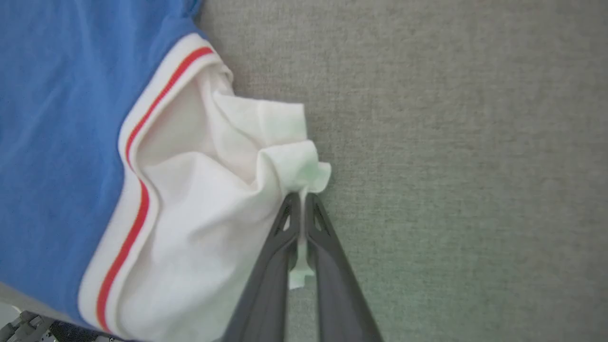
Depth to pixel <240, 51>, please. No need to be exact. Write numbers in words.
One hundred eleven millimetres.

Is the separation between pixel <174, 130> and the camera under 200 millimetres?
Yes.

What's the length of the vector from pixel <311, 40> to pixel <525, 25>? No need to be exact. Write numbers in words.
Ninety-four millimetres.

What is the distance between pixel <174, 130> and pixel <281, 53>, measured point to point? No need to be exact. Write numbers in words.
Sixty millimetres.

